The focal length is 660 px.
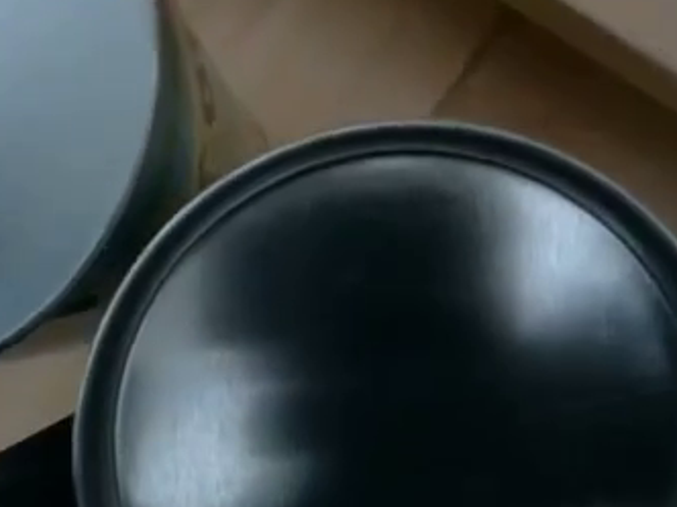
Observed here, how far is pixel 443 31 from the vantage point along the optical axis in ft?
0.539

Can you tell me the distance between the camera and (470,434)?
0.218 feet

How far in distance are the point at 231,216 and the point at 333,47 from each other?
0.103 metres

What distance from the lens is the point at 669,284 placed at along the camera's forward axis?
0.068 m

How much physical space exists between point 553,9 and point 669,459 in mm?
92

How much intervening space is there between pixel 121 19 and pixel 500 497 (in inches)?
2.59

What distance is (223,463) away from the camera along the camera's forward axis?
0.220 ft

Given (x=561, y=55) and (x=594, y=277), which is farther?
(x=561, y=55)

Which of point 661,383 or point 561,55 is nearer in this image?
point 661,383

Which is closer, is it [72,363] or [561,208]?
[561,208]

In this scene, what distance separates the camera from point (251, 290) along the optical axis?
0.071 metres

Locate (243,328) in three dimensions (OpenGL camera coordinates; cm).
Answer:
(-1.0, -0.8, -7.0)

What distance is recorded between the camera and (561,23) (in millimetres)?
131

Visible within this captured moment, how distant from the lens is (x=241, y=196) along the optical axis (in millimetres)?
72

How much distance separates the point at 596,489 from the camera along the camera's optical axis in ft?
0.212

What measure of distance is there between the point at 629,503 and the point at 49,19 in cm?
8.1

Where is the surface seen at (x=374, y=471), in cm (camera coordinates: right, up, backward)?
(0.4, -2.2, -6.6)

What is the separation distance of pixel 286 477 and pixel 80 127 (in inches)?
1.75

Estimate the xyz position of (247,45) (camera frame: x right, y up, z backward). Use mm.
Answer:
(-22, 50, -164)

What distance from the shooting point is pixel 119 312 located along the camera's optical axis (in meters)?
0.070
